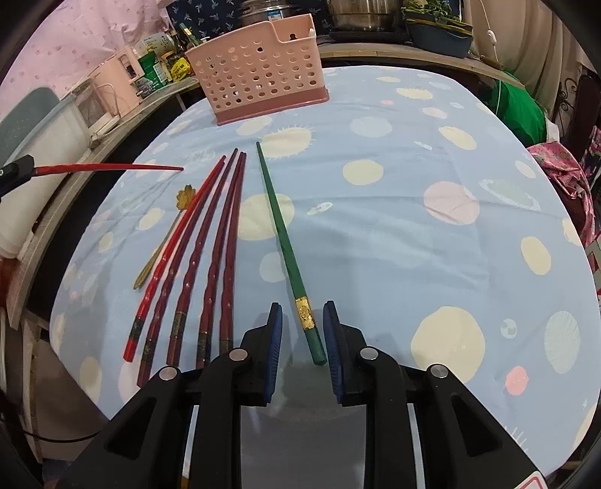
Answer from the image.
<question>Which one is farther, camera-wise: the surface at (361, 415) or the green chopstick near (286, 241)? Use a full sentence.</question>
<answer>For the surface at (361, 415) versus the green chopstick near (286, 241), the deeper object is the green chopstick near (286, 241).</answer>
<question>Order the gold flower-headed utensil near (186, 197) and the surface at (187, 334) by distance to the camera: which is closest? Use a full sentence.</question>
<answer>Comparing the gold flower-headed utensil near (186, 197) and the surface at (187, 334), the smaller distance from the camera belongs to the surface at (187, 334).</answer>
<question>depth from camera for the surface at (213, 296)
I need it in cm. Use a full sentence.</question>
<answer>Relative to the camera, the surface at (213, 296) sits at a depth of 15.0 centimetres.</answer>
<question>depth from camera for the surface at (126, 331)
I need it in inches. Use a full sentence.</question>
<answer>From the lens, the surface at (126, 331) is about 5.9 inches away.</answer>
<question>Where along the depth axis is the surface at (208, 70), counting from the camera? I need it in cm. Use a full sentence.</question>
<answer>The camera sees the surface at (208, 70) at a depth of 24.0 centimetres.</answer>
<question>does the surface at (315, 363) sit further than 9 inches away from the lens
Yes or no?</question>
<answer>No.</answer>
